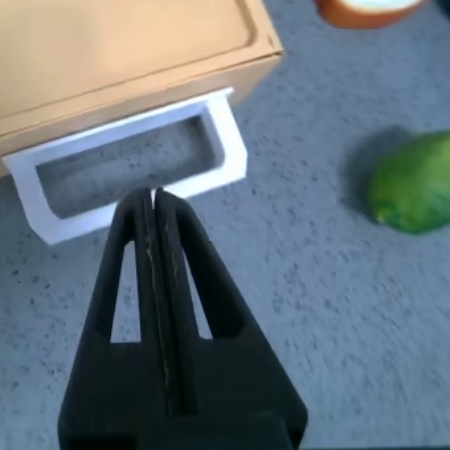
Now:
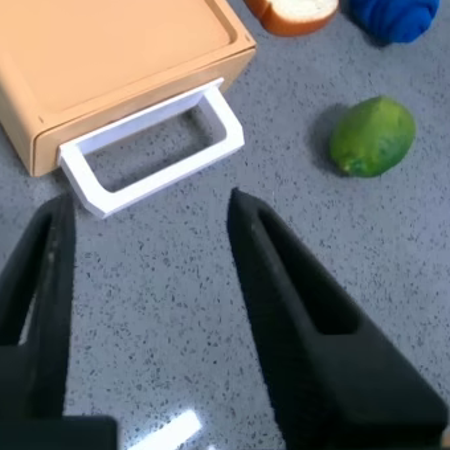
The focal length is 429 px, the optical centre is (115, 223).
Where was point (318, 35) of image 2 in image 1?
[393, 30]
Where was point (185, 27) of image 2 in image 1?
[191, 16]
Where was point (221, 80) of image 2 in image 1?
[230, 89]
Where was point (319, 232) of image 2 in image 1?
[328, 289]
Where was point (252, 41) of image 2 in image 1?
[276, 46]
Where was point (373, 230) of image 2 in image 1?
[401, 297]
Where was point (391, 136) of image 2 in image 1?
[447, 192]
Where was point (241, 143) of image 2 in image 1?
[242, 175]
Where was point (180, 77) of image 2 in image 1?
[166, 87]
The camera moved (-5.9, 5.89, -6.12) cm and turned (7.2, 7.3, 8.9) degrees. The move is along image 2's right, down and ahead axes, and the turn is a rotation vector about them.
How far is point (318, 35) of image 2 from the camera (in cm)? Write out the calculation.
Match in image 1: (393, 30)
Lens distortion: small
Corrected for the turn = (393, 30) rotated by (-7.2, -7.3, -8.9) degrees = (285, 70)
Shift in y = 70 − 35 = 35 px
Pixels from centre = 70 − 223 = -153 px
Depth = (focal length × move down − pixels from centre × move ahead) ÷ shift = (429 × 5.89 − (-153) × (-6.12)) ÷ 35 = (2526.81 − 936.36) ÷ 35 = 1590.45 ÷ 35 = 45.4 cm
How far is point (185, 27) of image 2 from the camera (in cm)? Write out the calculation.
Match in image 1: (191, 16)
Lens distortion: small
Corrected for the turn = (191, 16) rotated by (-7.2, -7.3, -8.9) degrees = (107, 76)
Shift in x = 107 − 185 = -78 px
Pixels from centre = 107 − 115 = -8 px
Depth = (focal length × move right − pixels from centre × move ahead) ÷ shift = (429 × (-5.9) − (-8) × (-6.12)) ÷ (-78) = (-2531.1 − 48.96) ÷ (-78) = -2580.06 ÷ (-78) = 33.1 cm
